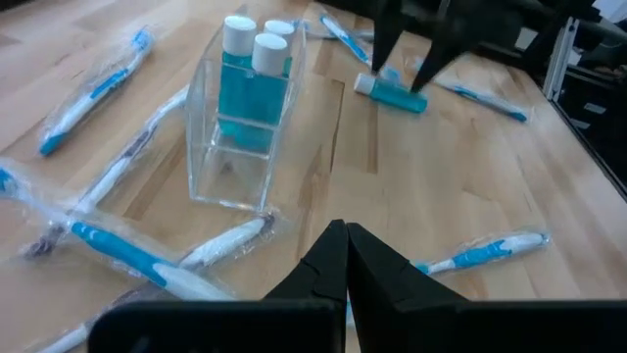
Input: Looking at this photo, what's the depth of the spot at pixel 347,238, in m? Answer in JSON.
Output: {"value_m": 0.092}
Input: Say the depth of the spot at pixel 134,296. I need it in m. Answer in JSON.
Output: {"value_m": 0.141}
Input: Give me the depth of the spot at pixel 376,303. I need it in m. Answer in JSON.
Output: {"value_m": 0.068}
Input: Estimate how far from the lens the spot at pixel 347,240 is. I need it in m. Answer in JSON.
Output: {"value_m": 0.090}
Input: At what distance from the camera does the spot at pixel 402,278 appear, in m? Answer in JSON.
Output: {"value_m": 0.067}
Input: what is distance of the spot at pixel 371,323 to the camera
I need it in m. Answer in JSON.
Output: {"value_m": 0.073}
